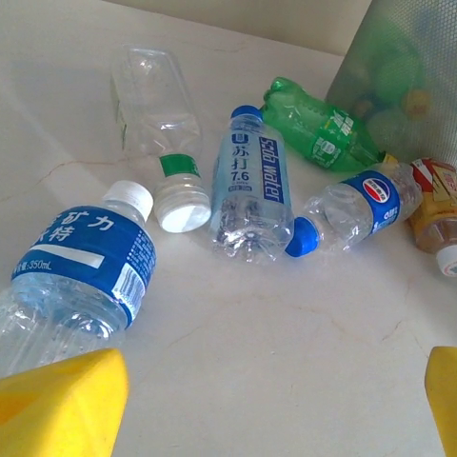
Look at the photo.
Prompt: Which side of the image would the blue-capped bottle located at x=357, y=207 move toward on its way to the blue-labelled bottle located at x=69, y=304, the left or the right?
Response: left

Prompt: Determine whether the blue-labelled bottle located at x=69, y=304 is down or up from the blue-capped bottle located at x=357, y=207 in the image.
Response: down

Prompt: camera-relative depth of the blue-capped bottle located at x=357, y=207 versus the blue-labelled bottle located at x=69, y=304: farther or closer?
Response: farther

